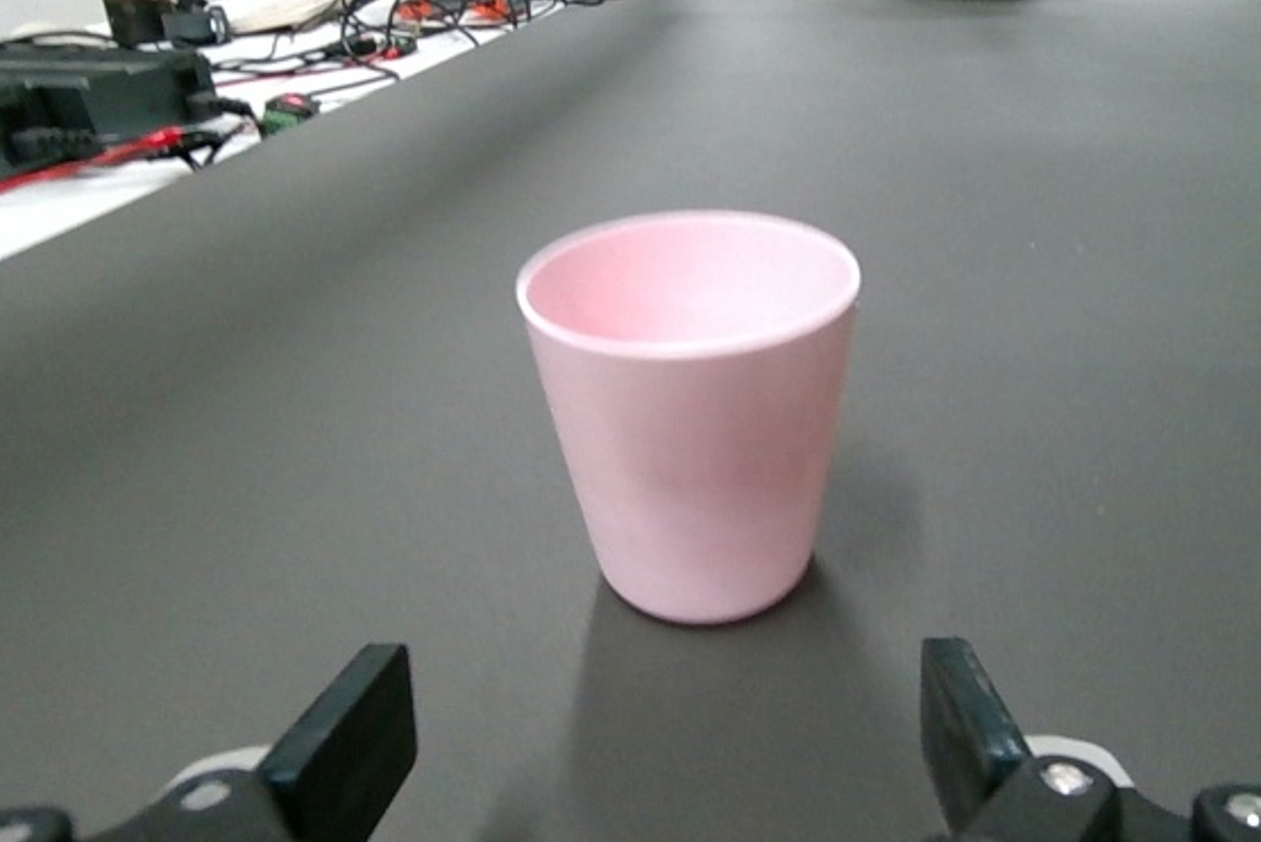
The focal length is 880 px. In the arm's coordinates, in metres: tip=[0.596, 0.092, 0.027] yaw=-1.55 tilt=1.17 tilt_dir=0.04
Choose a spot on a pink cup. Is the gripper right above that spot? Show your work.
Pink cup: at (724, 457)
Where the gripper would land: (683, 790)
Gap right in the image ≈ 0.011 m
Gap up in the image ≈ 0.036 m
Image right, in the arm's axes = (cos(yaw), sin(yaw)) = (cos(-1.55), sin(-1.55)) = (0.021, -1.000)
Image up, in the arm's axes = (-sin(yaw), cos(yaw)) = (1.000, 0.021)
Move = gap right × image right + gap up × image up = 0.011 × (0.021, -1.000) + 0.036 × (1.000, 0.021) = (0.036, -0.010) m
Goal = tip + move = (0.596, 0.092) + (0.036, -0.010) = (0.632, 0.082) m
Distance to move = √(0.036² + (-0.010)²) = 0.037 m
Lined up (within 0.02 m)? 0.037 ≥ 0.02, so no
